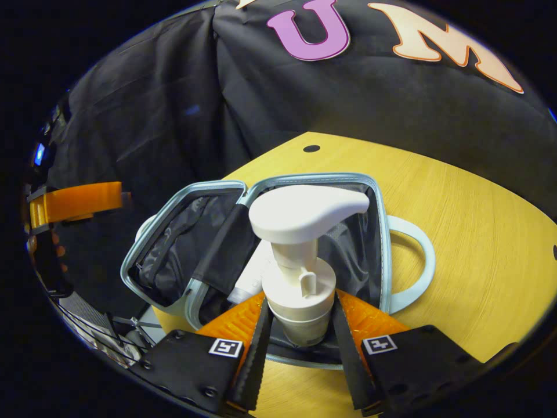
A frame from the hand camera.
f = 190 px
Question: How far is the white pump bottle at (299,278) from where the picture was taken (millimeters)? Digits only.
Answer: 90

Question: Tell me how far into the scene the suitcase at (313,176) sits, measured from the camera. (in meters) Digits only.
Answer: 0.297

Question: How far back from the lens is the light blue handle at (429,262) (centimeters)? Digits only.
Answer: 15.9

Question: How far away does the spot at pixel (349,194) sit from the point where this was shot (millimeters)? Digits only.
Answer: 80

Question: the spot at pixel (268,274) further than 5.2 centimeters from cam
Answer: yes

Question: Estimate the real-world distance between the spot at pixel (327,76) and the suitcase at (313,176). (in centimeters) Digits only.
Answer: 38.0

